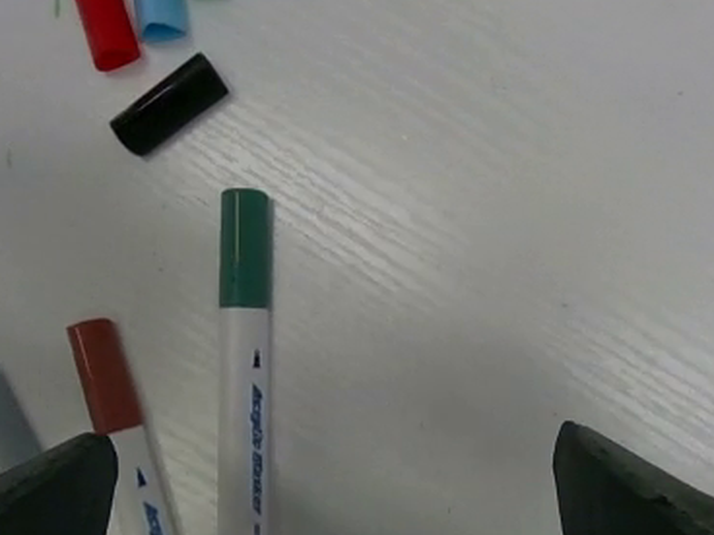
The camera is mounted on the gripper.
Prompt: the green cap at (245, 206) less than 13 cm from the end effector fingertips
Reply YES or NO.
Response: YES.

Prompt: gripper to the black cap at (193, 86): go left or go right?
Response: Left.

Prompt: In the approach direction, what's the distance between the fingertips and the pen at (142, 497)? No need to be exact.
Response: Around 2 cm.

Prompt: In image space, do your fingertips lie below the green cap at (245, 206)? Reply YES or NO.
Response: YES.

